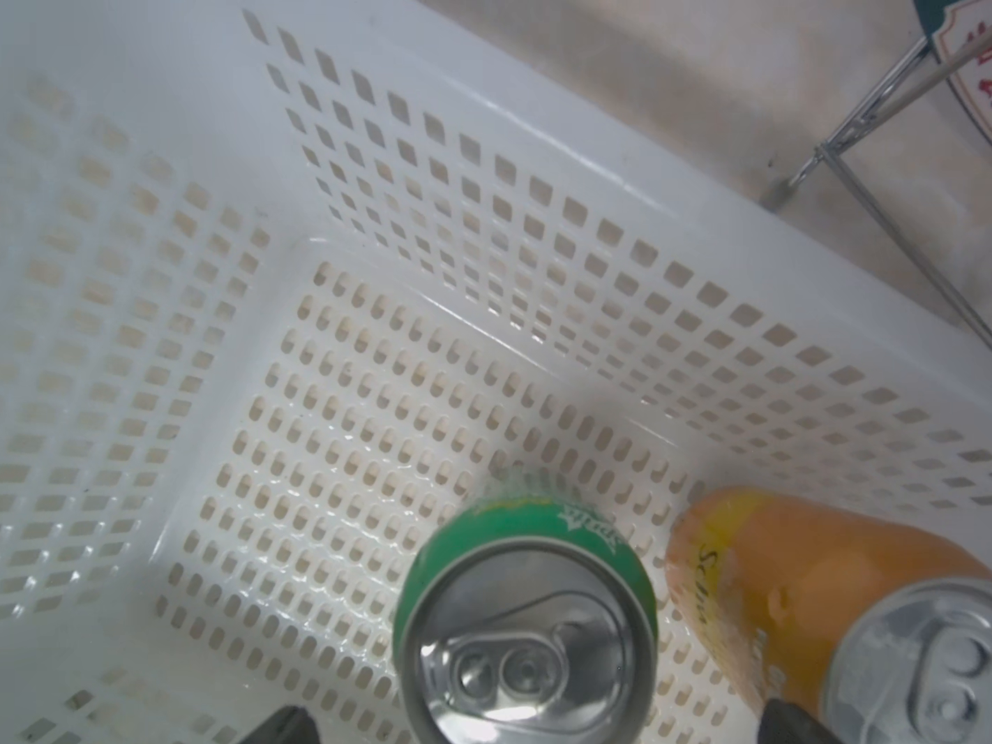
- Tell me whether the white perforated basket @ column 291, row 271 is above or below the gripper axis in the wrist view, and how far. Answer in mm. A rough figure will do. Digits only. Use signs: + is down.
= -58
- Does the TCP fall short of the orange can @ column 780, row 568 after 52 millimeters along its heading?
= No
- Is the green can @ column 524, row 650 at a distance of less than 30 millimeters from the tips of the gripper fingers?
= Yes
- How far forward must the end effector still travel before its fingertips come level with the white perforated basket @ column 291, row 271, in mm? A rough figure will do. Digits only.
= 147
